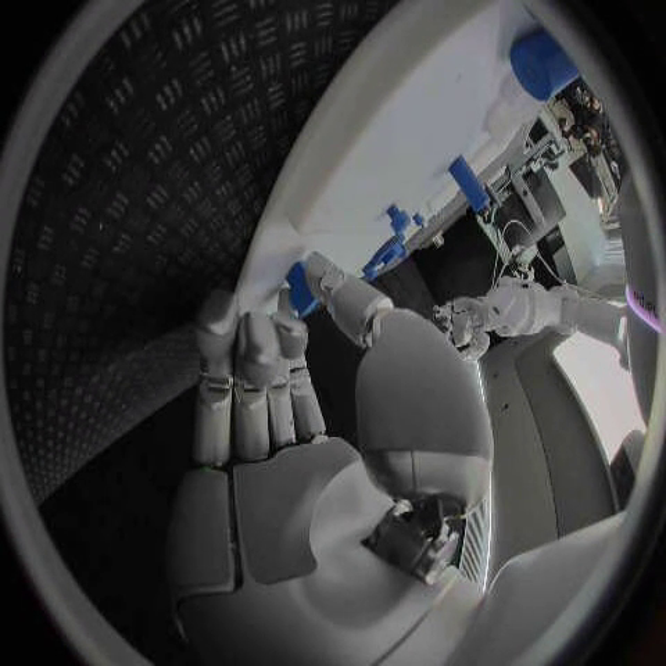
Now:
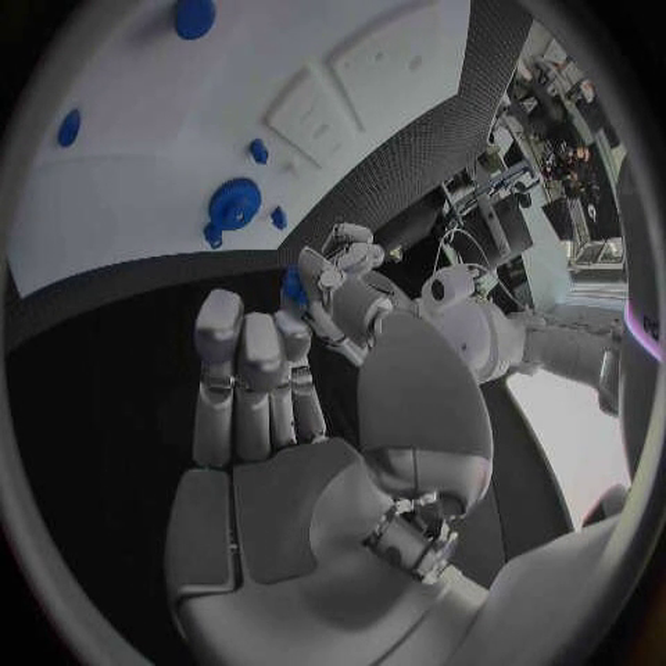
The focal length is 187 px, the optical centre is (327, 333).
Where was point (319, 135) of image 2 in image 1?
[443, 200]
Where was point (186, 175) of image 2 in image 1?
[381, 236]
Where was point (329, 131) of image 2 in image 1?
[447, 196]
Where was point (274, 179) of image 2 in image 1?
[408, 227]
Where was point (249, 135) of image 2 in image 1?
[416, 209]
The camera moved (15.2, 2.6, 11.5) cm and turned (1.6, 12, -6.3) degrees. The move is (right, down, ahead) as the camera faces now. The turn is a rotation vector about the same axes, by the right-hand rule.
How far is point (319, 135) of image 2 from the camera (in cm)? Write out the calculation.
Same point in image 1: (443, 200)
Lens distortion: too large to triangulate
Depth by eye ≈ 15.4 cm
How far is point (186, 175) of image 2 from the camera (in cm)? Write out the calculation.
Same point in image 1: (381, 236)
Lens distortion: too large to triangulate
Depth by eye ≈ 11.1 cm
